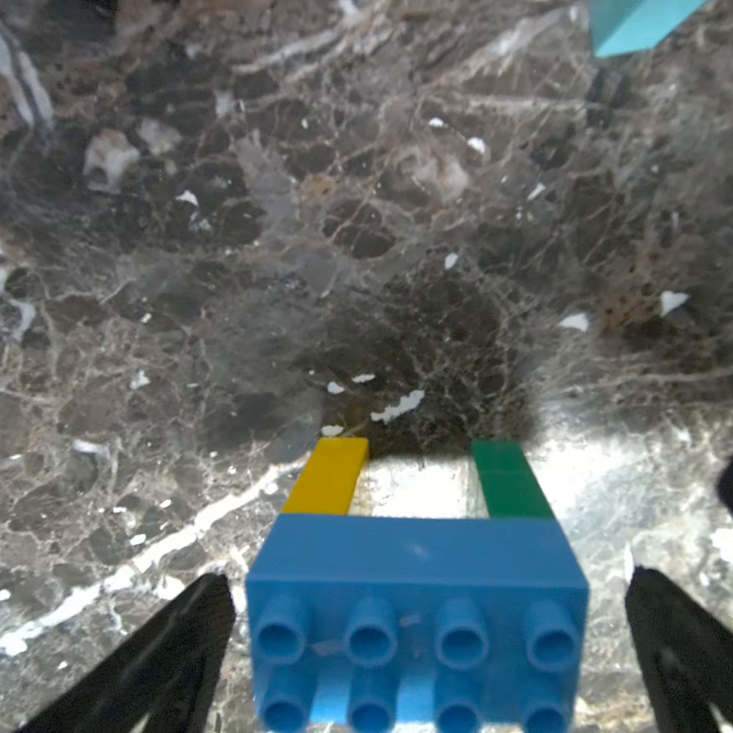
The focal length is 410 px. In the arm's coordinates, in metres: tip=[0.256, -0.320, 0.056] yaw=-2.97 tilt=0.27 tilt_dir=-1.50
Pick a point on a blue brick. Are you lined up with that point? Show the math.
Blue brick: at (418, 557)
Going straight down, the gripper lands at: (423, 588)
Error right in the image ~ -0.001 m
Error up in the image ~ 0.016 m
Image right, in the arm's axes = (cos(yaw), sin(yaw)) = (cos(-2.97), sin(-2.97)) = (-0.985, -0.171)
Image up, in the arm's axes = (-sin(yaw), cos(yaw)) = (0.171, -0.985)
Move = error right * image right + error up * image up = -0.001 * (-0.985, -0.171) + 0.016 * (0.171, -0.985) = (0.004, -0.016) m
Target = tip + move = (0.256, -0.320) + (0.004, -0.016) = (0.260, -0.336) m
Distance to move = sqrt(0.004**2 + (-0.016)**2) = 0.016 m
Lined up (within 0.02 m)? 0.016 < 0.02, so yes
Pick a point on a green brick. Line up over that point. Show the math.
Green brick: at (513, 483)
Going straight down, the gripper lands at: (423, 588)
Error right in the image ~ 0.023 m
Error up in the image ~ 0.016 m
Image right, in the arm's axes = (cos(yaw), sin(yaw)) = (cos(-2.97), sin(-2.97)) = (-0.985, -0.171)
Image up, in the arm's axes = (-sin(yaw), cos(yaw)) = (0.171, -0.985)
Move = error right * image right + error up * image up = 0.023 * (-0.985, -0.171) + 0.016 * (0.171, -0.985) = (-0.020, -0.020) m
Target = tip + move = (0.256, -0.320) + (-0.020, -0.020) = (0.236, -0.340) m
Distance to move = sqrt((-0.020)**2 + (-0.020)**2) = 0.028 m
Already lined up (within 0.02 m)? 0.028 >= 0.02, so no
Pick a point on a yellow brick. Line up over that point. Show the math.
Yellow brick: at (325, 475)
Going straight down, the gripper lands at: (423, 588)
Error right in the image ~ -0.025 m
Error up in the image ~ 0.018 m
Image right, in the arm's axes = (cos(yaw), sin(yaw)) = (cos(-2.97), sin(-2.97)) = (-0.985, -0.171)
Image up, in the arm's axes = (-sin(yaw), cos(yaw)) = (0.171, -0.985)
Move = error right * image right + error up * image up = -0.025 * (-0.985, -0.171) + 0.018 * (0.171, -0.985) = (0.028, -0.013) m
Target = tip + move = (0.256, -0.320) + (0.028, -0.013) = (0.284, -0.333) m
Distance to move = sqrt(0.028**2 + (-0.013)**2) = 0.031 m
Already lined up (within 0.02 m)? 0.031 >= 0.02, so no
